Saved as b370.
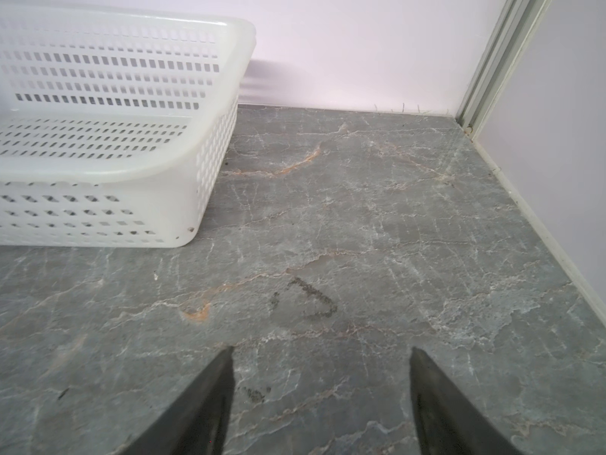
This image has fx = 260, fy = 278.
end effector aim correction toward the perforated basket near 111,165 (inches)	3.7 to the left, 2.2 up
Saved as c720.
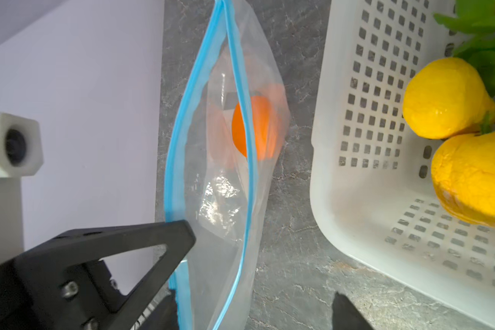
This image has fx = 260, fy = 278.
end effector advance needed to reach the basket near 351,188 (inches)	3.8
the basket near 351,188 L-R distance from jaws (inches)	2.9 to the right
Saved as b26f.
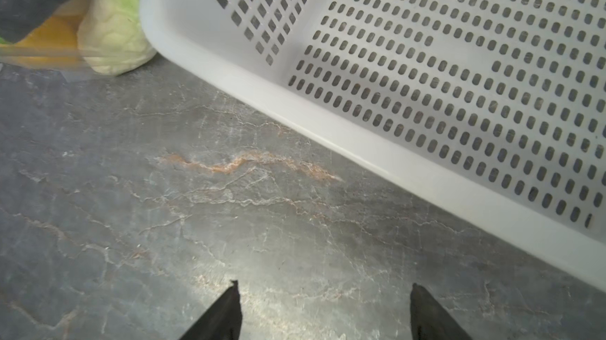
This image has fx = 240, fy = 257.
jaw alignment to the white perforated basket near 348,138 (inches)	0.4 to the right, 2.1 up
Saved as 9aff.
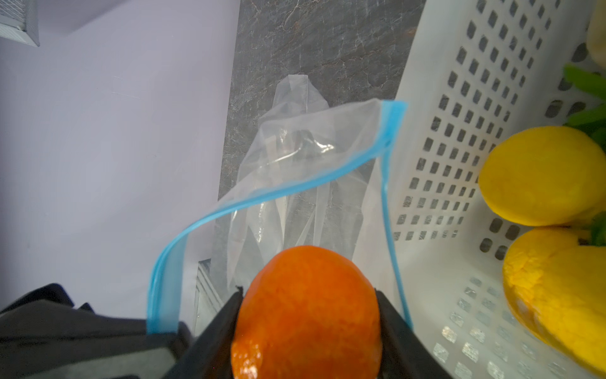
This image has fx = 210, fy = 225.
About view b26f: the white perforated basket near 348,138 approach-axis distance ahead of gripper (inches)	1.2
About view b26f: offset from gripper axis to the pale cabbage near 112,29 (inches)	7.5 to the left, 3.7 up
